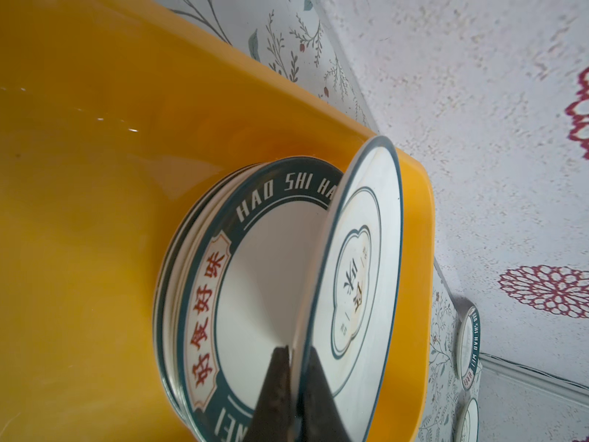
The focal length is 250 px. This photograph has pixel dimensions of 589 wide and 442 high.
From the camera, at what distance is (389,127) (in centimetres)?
34.6

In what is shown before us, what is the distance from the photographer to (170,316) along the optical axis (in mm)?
114

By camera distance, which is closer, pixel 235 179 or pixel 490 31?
pixel 235 179

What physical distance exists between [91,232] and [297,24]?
0.734ft

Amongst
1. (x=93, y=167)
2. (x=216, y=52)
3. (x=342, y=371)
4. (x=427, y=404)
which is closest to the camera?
(x=216, y=52)

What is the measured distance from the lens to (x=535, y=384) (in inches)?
28.23

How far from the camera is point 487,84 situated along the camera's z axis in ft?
0.843

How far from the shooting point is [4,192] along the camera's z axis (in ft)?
0.344

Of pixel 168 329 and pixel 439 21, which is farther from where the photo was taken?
pixel 439 21

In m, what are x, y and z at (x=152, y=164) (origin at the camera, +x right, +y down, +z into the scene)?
(-0.082, -0.031, 0.142)

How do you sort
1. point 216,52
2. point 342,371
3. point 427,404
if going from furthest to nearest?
1. point 427,404
2. point 342,371
3. point 216,52

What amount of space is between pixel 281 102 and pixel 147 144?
7.9 cm

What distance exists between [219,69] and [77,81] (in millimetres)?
63

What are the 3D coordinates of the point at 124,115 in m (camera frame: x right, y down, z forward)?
(-0.089, -0.052, 0.129)

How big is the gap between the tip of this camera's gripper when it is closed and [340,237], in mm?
56

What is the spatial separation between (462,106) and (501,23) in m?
0.078

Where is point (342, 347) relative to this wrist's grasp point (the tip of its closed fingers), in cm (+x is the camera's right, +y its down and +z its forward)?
(3.1, 2.3, 5.8)

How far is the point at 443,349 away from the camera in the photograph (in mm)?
512

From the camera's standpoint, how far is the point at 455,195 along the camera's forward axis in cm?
38.8

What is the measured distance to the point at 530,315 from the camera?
54.2 cm

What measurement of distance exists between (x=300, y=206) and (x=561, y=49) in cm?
26.6

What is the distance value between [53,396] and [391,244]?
215 mm

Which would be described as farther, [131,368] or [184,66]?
[131,368]

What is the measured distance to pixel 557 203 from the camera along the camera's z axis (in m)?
0.322

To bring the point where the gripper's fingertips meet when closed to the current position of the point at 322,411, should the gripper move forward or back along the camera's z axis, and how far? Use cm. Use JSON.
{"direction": "back", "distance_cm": 3.4}

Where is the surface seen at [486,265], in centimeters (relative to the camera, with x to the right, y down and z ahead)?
(37.8, 8.2, 48.5)

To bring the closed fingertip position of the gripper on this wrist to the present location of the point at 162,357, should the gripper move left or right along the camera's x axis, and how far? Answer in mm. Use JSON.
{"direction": "left", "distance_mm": 63}
